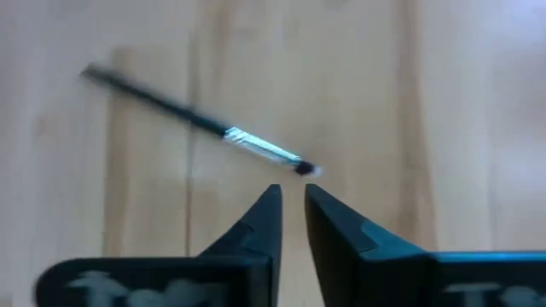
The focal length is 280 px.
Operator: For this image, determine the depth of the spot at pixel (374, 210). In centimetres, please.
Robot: ~16.6 cm
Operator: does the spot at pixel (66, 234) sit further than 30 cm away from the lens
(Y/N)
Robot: N
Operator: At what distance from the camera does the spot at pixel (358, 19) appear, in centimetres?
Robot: ~16.9 cm
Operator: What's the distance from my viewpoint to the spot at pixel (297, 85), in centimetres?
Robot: ~16.5 cm
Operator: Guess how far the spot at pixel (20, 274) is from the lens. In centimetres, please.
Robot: ~15.0 cm
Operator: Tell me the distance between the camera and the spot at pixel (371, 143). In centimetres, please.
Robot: ~16.7 cm
